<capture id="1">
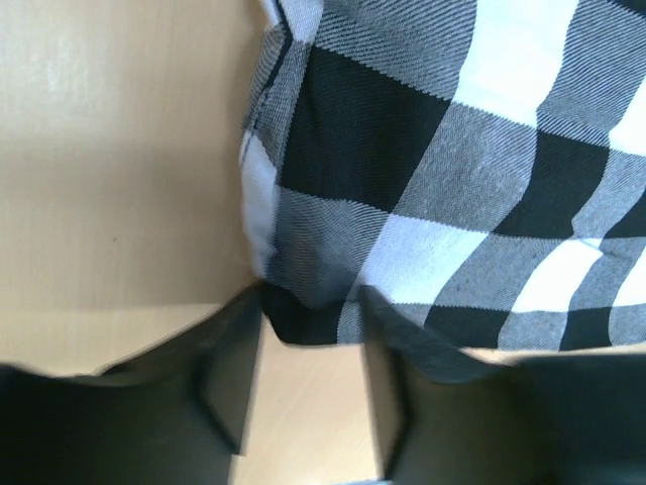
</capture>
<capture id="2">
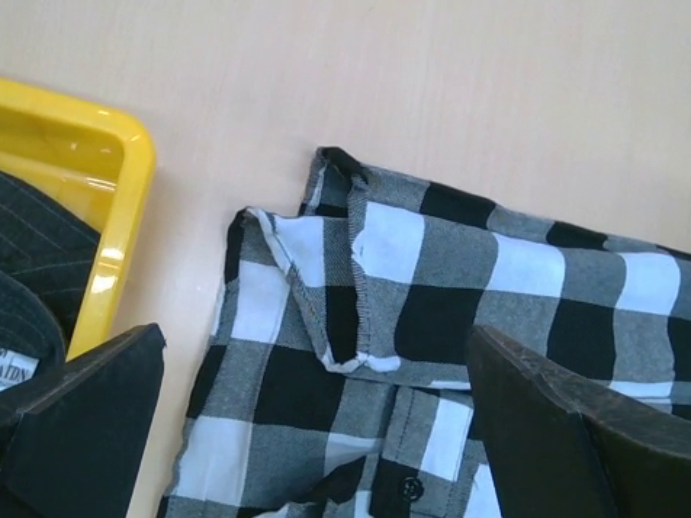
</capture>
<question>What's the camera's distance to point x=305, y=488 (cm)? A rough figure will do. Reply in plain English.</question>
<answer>The camera is 28 cm from point x=305, y=488.</answer>
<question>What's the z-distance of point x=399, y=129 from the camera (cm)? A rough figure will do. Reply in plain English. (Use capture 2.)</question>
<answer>Roughly 32 cm from the viewpoint.</answer>
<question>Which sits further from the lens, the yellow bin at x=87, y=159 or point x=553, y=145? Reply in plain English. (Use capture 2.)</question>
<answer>Farther: point x=553, y=145</answer>
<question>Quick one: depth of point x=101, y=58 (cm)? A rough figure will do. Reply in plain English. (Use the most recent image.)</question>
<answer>29 cm from the camera.</answer>
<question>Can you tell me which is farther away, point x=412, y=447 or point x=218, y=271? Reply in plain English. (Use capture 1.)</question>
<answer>Point x=218, y=271 is deeper.</answer>
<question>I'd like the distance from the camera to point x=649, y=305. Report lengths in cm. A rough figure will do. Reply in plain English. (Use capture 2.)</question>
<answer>Estimated at 31 cm.</answer>
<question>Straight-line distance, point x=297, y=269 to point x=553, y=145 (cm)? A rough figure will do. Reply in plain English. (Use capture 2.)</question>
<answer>Somewhere around 18 cm.</answer>
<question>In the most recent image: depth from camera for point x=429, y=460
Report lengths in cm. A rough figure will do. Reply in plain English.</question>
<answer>Estimated at 29 cm.</answer>
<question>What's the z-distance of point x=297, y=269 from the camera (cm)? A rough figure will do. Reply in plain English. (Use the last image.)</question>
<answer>Estimated at 29 cm.</answer>
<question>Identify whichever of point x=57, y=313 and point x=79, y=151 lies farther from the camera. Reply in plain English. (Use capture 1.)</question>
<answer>point x=57, y=313</answer>
